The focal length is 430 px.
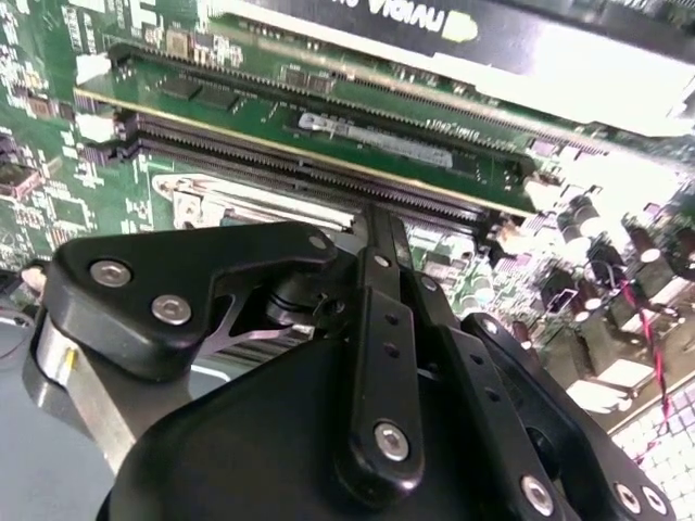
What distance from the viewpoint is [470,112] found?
0.14 meters

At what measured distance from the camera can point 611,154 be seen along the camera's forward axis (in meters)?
0.14

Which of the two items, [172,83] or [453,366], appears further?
[172,83]

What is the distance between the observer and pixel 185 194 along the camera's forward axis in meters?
0.17

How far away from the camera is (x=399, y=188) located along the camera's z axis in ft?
0.51

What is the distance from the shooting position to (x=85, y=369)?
2.72 inches

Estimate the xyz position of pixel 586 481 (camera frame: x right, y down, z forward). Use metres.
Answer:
(0.045, 0.042, 0.080)

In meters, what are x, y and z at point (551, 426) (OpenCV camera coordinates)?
(0.045, 0.037, 0.093)

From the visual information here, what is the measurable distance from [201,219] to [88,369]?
11.3 centimetres

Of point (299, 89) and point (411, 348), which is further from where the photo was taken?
point (299, 89)

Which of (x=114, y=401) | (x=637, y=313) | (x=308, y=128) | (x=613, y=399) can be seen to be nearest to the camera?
(x=114, y=401)

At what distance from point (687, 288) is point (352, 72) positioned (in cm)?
14.1

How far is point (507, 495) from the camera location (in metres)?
0.06

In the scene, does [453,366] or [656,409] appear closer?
[453,366]

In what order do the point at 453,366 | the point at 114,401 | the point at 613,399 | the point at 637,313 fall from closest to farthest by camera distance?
the point at 114,401 → the point at 453,366 → the point at 637,313 → the point at 613,399

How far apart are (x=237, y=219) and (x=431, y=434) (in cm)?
12.2

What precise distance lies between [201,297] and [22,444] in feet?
0.64

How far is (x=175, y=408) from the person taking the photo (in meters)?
0.07

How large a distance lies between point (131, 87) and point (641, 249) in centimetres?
17.5

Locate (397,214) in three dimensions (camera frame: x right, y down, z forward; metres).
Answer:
(0.020, -0.017, 0.163)

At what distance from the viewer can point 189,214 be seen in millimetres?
173

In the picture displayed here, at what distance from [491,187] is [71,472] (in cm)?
22.0

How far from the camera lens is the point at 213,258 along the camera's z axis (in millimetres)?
86
